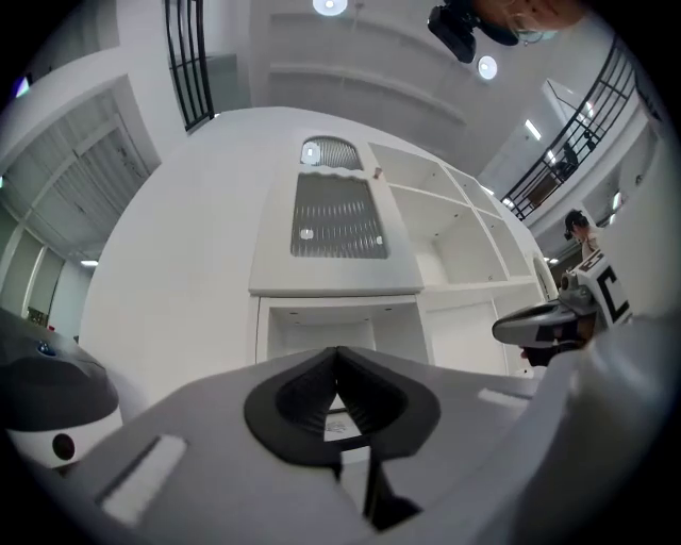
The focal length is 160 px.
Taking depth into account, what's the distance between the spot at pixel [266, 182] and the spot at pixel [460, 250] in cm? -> 90.5 centimeters
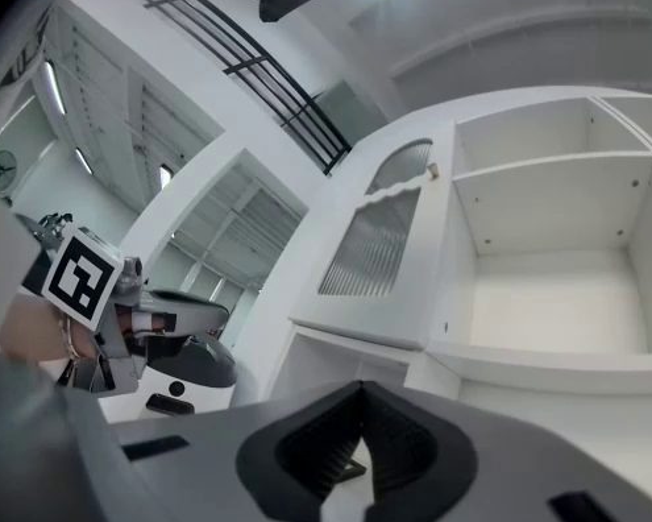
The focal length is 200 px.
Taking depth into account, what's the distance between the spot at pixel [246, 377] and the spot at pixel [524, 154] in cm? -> 144.9 centimeters
